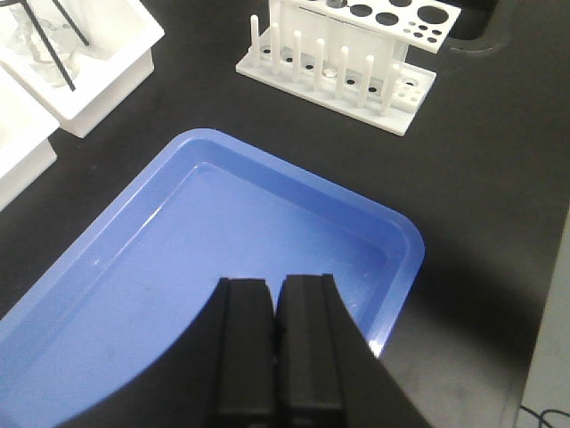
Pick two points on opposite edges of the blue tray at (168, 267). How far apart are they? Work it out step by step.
Real span ≈ 32.1 cm
Opposite edges: (19, 301), (402, 216)
Span in the image = √((402 − 19)² + (301 − 216)²) = 392 px
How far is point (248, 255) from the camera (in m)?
0.40
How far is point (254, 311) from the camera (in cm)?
9.8
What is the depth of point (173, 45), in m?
0.57
